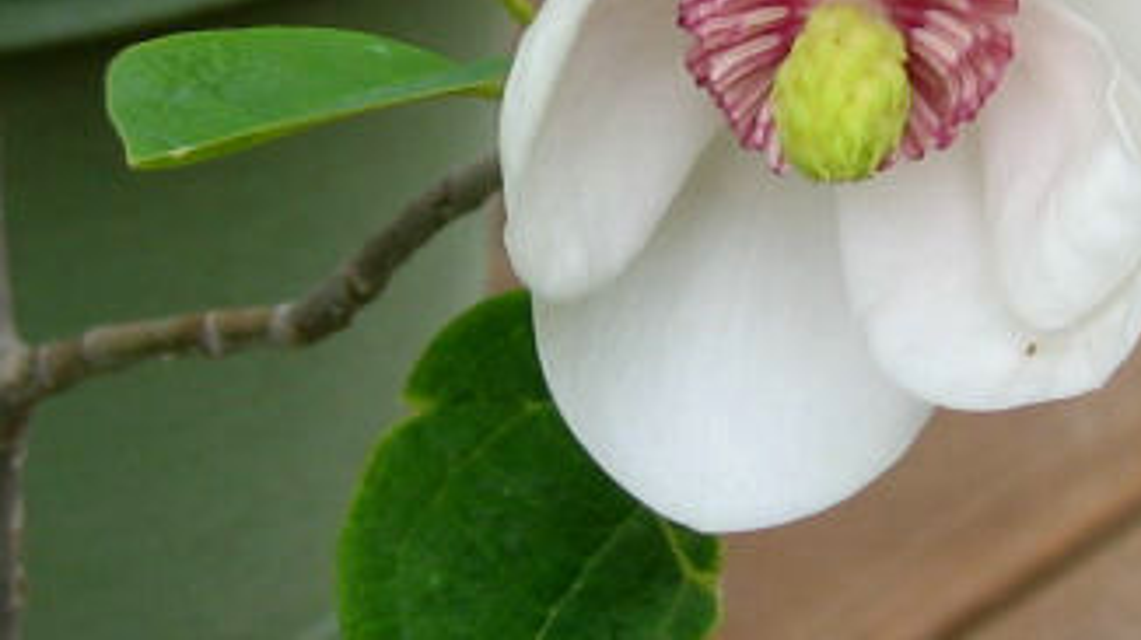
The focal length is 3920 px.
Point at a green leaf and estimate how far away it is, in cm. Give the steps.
Pixel: (267, 89)
Opposite edges: (106, 103), (505, 64)
Size in pixels = sqrt((505 - 106)^2 + (103 - 64)^2) = 401 px
Actual size: about 3.8 cm
Depth = focal length * actual size / size in pixels = 3920 * 3.8 / 401 = 37.1 cm
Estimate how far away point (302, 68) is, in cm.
38.5
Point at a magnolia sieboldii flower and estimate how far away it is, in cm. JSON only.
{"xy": [855, 47], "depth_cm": 36.5}
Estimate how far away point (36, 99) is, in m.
0.549
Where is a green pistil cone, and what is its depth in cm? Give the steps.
Pixel: (841, 92)
Opposite edges: (827, 180), (855, 5)
Size in pixels = sqrt((855 - 827)^2 + (180 - 5)^2) = 177 px
Actual size: about 1.6 cm
Depth = focal length * actual size / size in pixels = 3920 * 1.6 / 177 = 35.4 cm
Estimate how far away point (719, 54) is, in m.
0.367
